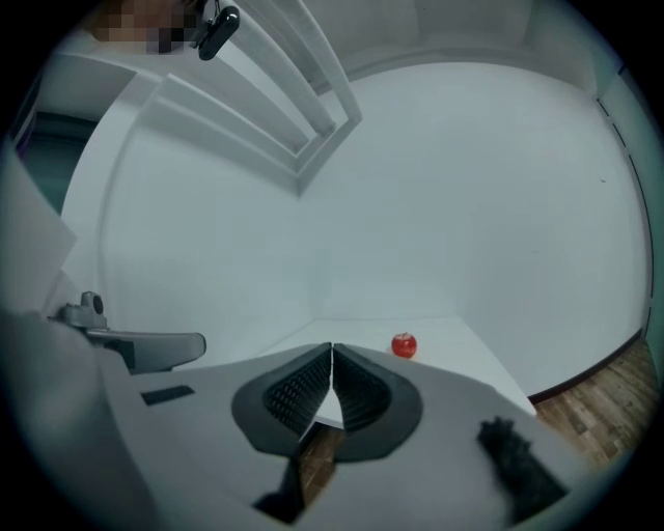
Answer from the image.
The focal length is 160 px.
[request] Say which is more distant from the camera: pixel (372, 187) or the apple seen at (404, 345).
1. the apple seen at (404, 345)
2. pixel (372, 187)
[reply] 2
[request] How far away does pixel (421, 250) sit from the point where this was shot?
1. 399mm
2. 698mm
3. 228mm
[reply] 2
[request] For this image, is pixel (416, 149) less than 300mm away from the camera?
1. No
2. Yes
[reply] 1
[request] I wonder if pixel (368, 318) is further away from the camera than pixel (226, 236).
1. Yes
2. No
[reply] 1
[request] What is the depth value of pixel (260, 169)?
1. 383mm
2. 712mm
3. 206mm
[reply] 2
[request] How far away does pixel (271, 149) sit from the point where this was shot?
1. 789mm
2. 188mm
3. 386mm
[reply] 1
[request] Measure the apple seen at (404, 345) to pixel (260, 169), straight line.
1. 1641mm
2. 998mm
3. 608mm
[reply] 2
